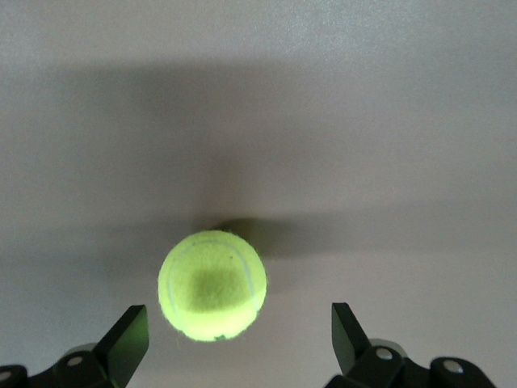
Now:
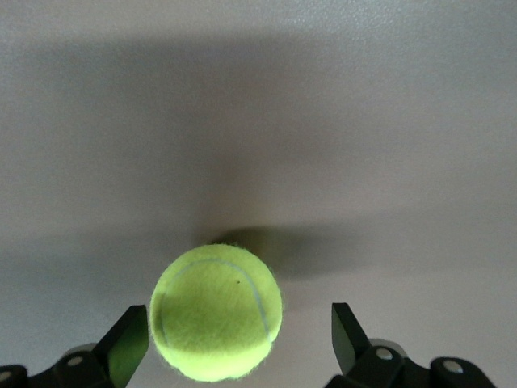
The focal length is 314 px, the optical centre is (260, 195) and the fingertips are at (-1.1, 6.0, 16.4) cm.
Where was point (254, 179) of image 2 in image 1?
[248, 177]
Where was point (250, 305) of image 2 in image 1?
[240, 275]
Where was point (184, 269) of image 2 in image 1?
[188, 248]
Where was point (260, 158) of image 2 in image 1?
[254, 161]
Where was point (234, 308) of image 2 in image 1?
[228, 276]
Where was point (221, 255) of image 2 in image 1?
[218, 238]
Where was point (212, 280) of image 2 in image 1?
[210, 255]
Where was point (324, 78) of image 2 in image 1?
[313, 96]
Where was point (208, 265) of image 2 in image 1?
[207, 244]
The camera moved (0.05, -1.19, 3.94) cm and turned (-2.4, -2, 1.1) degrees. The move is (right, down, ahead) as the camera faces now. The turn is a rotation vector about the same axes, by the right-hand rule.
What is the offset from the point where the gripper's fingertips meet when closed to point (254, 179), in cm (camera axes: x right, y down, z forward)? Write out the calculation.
Same point in image 1: (248, 177)
Lens distortion: small
With the camera's turn undone = (248, 177) rotated by (2.4, 2, -1.1) degrees = (258, 164)
Parallax in y = 164 - 179 = -15 px
Pixels from centre = 164 - 195 = -31 px
Depth = (focal length · move down - pixels from centre · move ahead) / parallax = (314 · (-1.19) - (-31) · 3.94) / (-15) = (-373.66 - (-122.14)) / (-15) = -251.52 / (-15) = 16.8 cm
Right of the camera = (x - centre x) · depth / focal length = (254 - 260) · 16.8 / 314 = -0.3 cm
Down from the camera = (y - centre y) · depth / focal length = (179 - 195) · 16.8 / 314 = -0.9 cm
From the fingertips = (right, down, depth) - fingertips = (-0.3, -0.9, 16.8) - (-1.1, 6.0, 16.4) = (0.8, -6.9, 0.4) cm
Between the fingers? no
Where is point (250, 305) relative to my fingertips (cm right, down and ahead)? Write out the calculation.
Same point in image 1: (240, 275)
Lens distortion: small
With the camera's turn undone = (240, 275) rotated by (2.4, 2, -1.1) degrees = (253, 261)
Parallax in y = 261 - 305 = -44 px
Pixels from centre = 261 - 195 = 66 px
Depth = (focal length · move down - pixels from centre · move ahead) / parallax = (314 · (-1.19) - 66 · 3.94) / (-44) = (-373.66 - 260.04) / (-44) = -633.7 / (-44) = 14.4 cm
Right of the camera = (x - centre x) · depth / focal length = (250 - 260) · 14.4 / 314 = -0.5 cm
Down from the camera = (y - centre y) · depth / focal length = (305 - 195) · 14.4 / 314 = 5.0 cm
From the fingertips = (right, down, depth) - fingertips = (-0.5, 5.0, 14.4) - (-1.1, 6.0, 16.4) = (0.6, -1.0, -2.0) cm
Between the fingers? maybe
